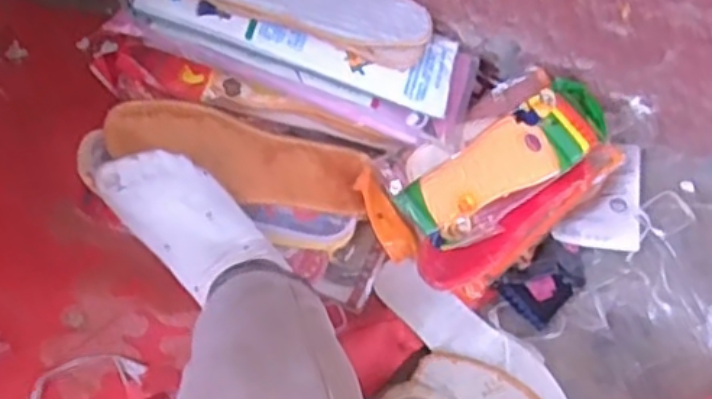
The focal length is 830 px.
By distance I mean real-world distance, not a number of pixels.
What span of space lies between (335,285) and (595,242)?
251mm

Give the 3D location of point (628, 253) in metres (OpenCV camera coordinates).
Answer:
(0.259, 0.053, 0.789)

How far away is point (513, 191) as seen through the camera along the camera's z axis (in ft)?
2.450

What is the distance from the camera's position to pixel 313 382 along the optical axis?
41.8 centimetres

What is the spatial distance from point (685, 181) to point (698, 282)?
0.396ft

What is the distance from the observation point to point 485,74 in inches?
32.02

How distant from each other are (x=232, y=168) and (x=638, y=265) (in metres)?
0.390

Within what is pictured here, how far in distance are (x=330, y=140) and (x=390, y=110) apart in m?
0.082

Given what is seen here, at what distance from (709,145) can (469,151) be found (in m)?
0.262

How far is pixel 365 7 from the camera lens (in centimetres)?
73.5

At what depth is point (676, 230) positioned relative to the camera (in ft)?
2.606

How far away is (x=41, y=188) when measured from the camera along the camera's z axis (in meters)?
0.816

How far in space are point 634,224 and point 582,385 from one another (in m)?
0.163

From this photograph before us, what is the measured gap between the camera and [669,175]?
0.851 meters

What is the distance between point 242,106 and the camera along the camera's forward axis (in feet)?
2.566

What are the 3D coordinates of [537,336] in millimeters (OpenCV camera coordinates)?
(169, 128, 765)

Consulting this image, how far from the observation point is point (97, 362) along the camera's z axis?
2.478 ft

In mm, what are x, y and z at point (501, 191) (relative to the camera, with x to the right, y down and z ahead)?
(129, -6, 742)
